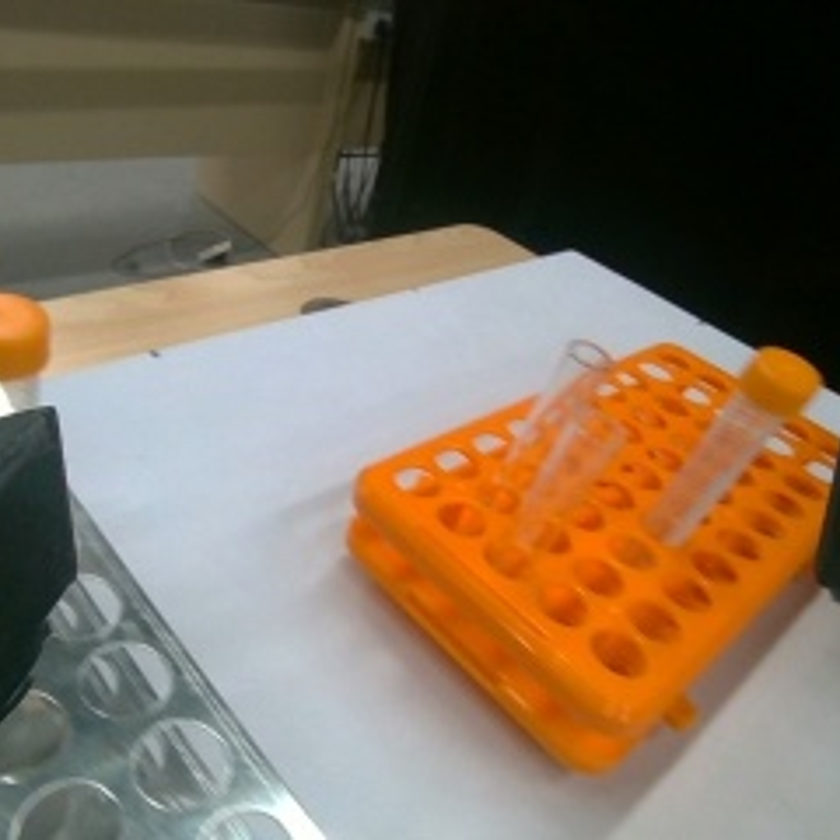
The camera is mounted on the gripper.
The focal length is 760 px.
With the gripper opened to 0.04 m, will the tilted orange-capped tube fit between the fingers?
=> yes
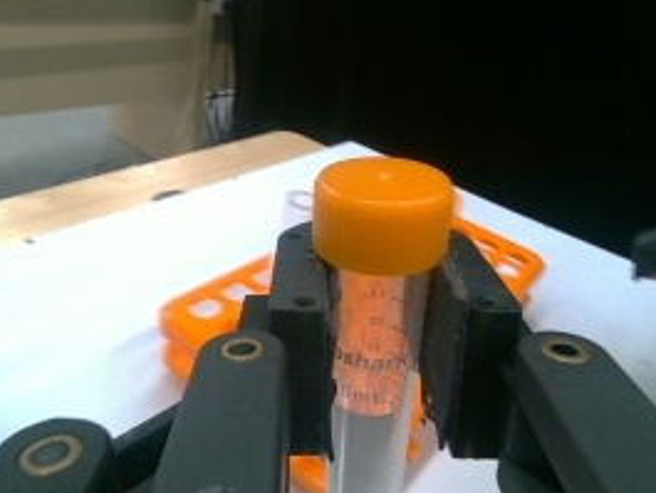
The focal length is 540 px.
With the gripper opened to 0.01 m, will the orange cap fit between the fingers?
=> no
